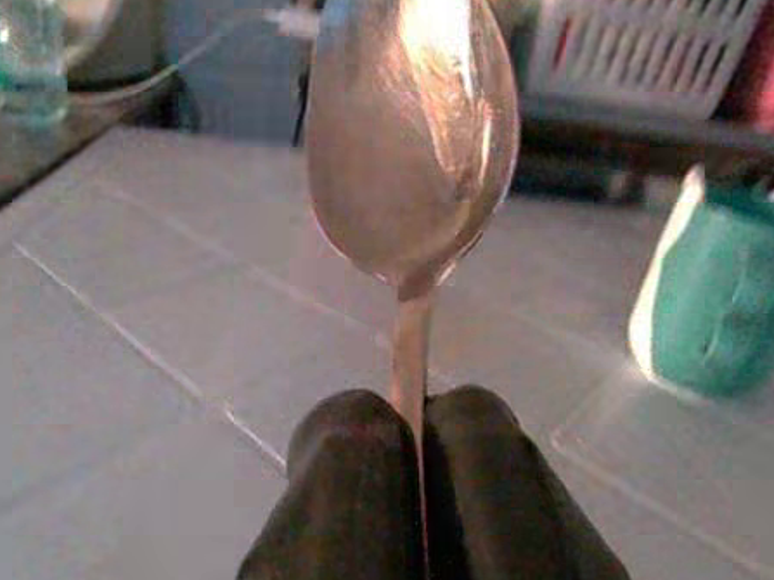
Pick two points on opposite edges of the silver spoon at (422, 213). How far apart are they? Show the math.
Actual span ≈ 3.1 cm
Edges: (316, 213), (490, 213)
Span in pixels = 490 − 316 = 174 px
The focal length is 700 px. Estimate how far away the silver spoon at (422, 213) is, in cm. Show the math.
Depth = focal length × actual span / span in pixels = 700 × 3.1 / 174 = 12.5 cm
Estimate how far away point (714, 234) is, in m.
0.296
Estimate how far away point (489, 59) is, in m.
0.111
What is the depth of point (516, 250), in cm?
50.9
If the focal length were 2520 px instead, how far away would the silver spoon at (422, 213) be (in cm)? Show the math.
Depth = focal length × actual span / span in pixels = 2520 × 3.1 / 174 = 44.9 cm
